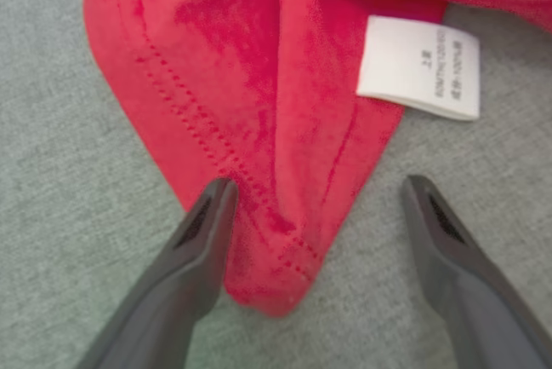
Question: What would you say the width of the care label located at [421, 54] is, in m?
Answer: I'd say 0.03 m.

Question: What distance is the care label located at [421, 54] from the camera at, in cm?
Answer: Roughly 10 cm from the viewpoint.

